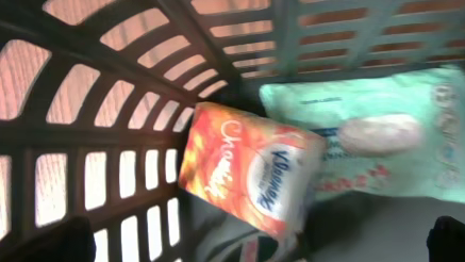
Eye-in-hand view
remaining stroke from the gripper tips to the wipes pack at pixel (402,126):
9.7 centimeters
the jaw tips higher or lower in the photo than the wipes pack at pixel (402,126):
Lower
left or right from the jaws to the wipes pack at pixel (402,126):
Right
